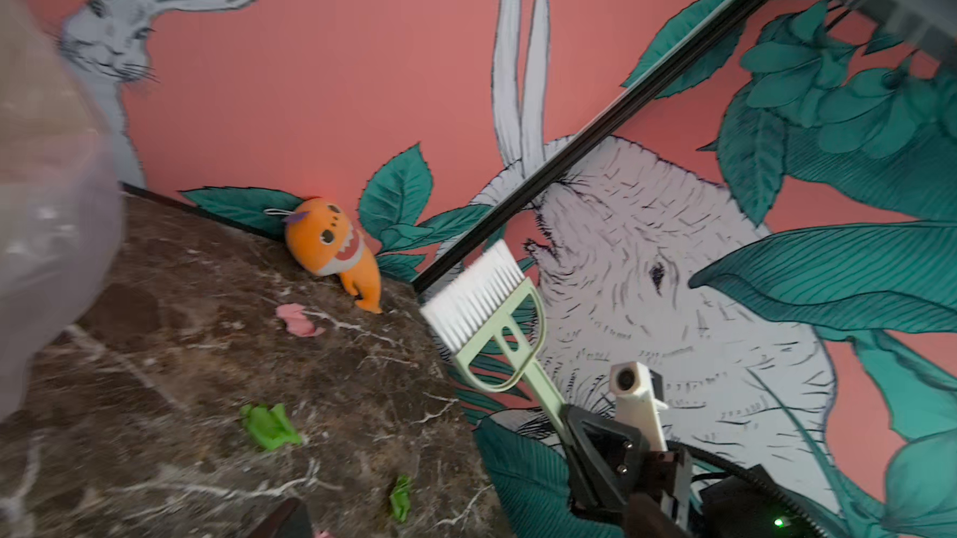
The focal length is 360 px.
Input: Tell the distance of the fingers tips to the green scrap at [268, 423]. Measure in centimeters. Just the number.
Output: 40.2
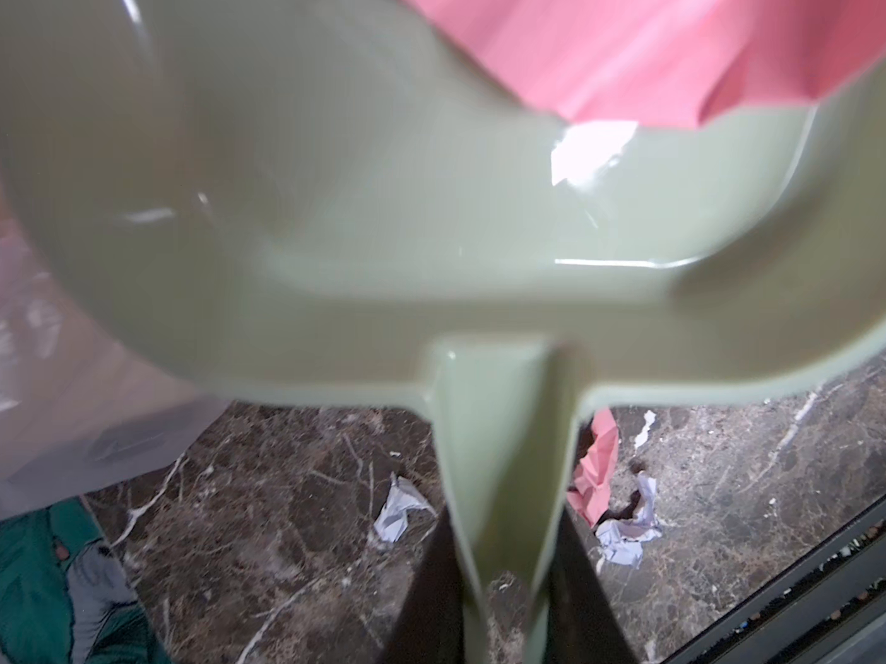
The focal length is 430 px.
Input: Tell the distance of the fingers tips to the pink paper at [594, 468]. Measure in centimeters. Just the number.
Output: 26.1
